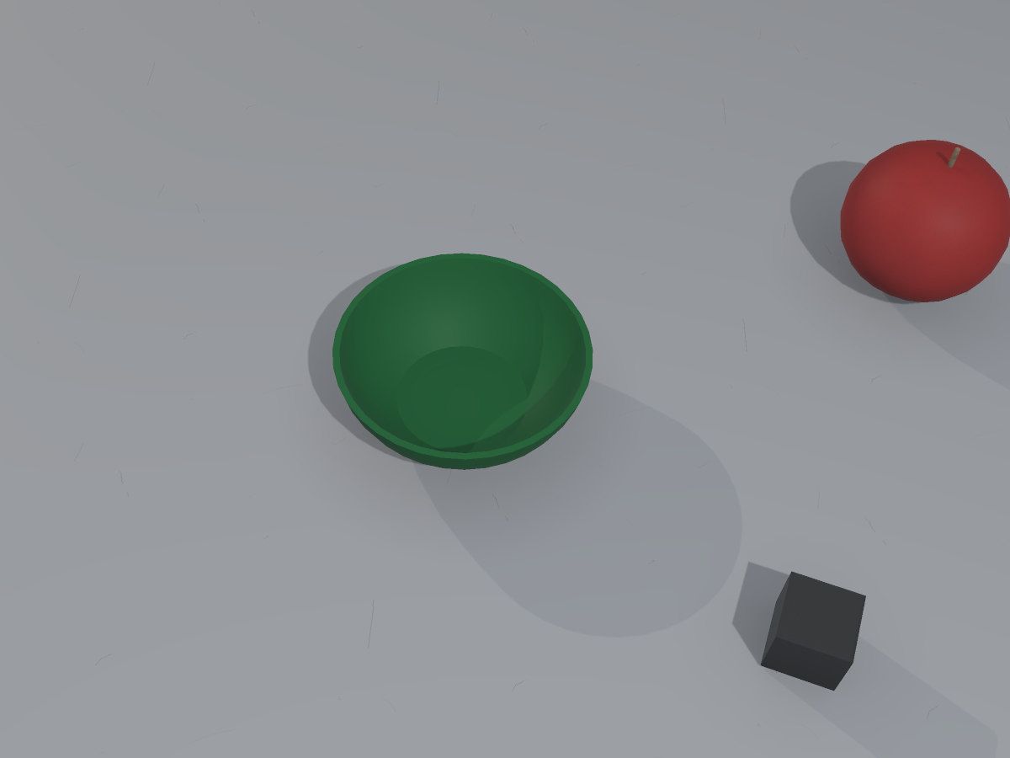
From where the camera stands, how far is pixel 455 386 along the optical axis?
0.541 meters

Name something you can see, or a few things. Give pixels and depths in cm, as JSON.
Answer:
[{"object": "block", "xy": [814, 631], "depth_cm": 44.8}]

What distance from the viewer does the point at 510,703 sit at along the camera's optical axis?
18.00 inches

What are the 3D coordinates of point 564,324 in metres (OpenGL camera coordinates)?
(0.027, 0.024, -0.532)

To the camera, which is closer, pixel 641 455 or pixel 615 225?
pixel 641 455

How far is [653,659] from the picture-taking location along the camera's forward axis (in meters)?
0.470

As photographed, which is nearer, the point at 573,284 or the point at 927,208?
the point at 927,208

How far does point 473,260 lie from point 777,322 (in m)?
0.153

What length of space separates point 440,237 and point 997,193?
0.265 meters

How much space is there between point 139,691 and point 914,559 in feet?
1.048

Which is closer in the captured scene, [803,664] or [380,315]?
[803,664]

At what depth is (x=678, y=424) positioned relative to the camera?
1.767ft

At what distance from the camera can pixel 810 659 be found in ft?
1.481

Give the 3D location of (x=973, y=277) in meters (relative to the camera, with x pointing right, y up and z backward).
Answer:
(0.217, 0.047, -0.551)

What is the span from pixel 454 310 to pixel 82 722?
0.773 feet

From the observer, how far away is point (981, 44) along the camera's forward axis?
0.715 m

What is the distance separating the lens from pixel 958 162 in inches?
21.44

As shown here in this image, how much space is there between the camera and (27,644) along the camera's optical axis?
0.463m
